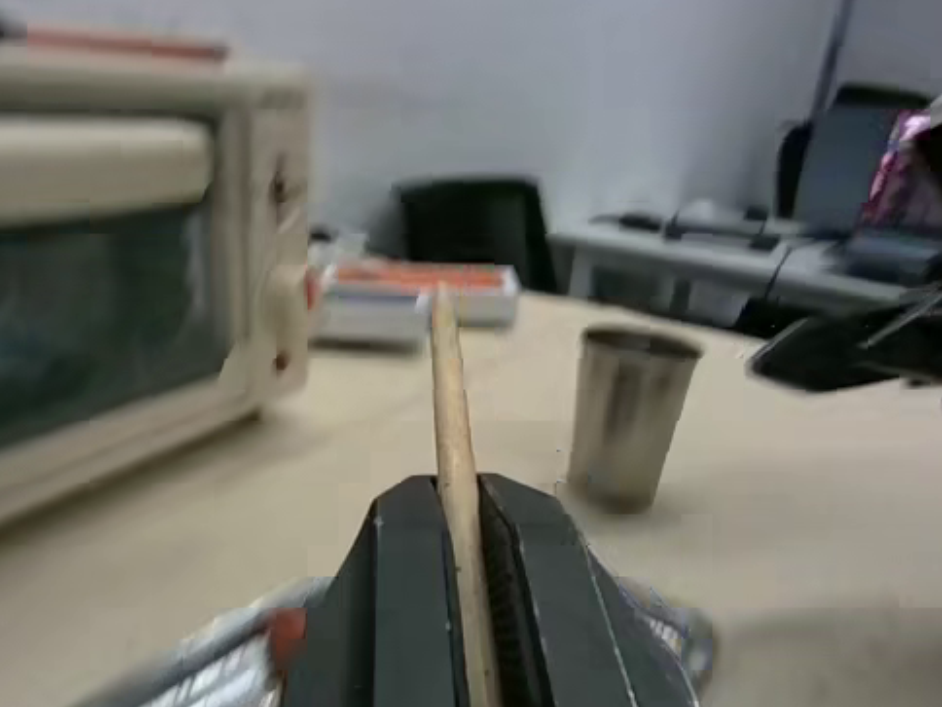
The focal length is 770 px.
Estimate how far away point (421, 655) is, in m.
0.064
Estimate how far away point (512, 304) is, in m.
0.632
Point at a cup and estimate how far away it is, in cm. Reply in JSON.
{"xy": [637, 372], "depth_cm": 37.7}
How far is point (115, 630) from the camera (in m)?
0.290
